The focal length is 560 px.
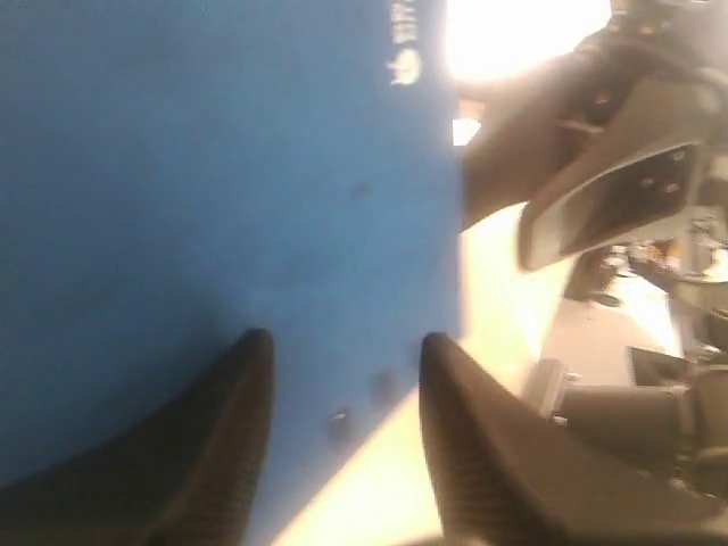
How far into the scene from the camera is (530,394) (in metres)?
0.471

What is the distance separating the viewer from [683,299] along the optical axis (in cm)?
85.8

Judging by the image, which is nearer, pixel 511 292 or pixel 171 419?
pixel 171 419

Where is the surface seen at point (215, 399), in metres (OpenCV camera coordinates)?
(-0.022, 0.023, 0.085)

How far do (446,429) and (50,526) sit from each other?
0.074 meters

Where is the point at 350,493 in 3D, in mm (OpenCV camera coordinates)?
(-5, 103, 237)

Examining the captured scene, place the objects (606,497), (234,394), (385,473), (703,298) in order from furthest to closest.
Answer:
(703,298)
(385,473)
(234,394)
(606,497)

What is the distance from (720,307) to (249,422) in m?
0.880

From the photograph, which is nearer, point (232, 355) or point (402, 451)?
point (232, 355)

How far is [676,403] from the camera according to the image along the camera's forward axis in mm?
434

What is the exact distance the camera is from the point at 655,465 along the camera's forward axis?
42.4 cm

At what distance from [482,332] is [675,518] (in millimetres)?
365

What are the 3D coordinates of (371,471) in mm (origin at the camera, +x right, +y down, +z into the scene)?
(4, 101, 253)

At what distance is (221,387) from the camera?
0.089m

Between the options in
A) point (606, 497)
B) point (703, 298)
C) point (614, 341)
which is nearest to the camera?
point (606, 497)

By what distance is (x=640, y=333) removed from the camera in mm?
1206

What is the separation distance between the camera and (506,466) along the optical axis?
0.076 m

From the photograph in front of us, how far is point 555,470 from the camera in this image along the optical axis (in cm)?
6.7

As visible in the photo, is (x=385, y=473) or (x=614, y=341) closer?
(x=385, y=473)

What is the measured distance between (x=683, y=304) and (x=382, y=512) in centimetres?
77.2

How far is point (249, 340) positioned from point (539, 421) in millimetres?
55

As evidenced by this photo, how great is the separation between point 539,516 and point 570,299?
1.297 meters

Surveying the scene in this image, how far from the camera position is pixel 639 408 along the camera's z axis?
17.39 inches
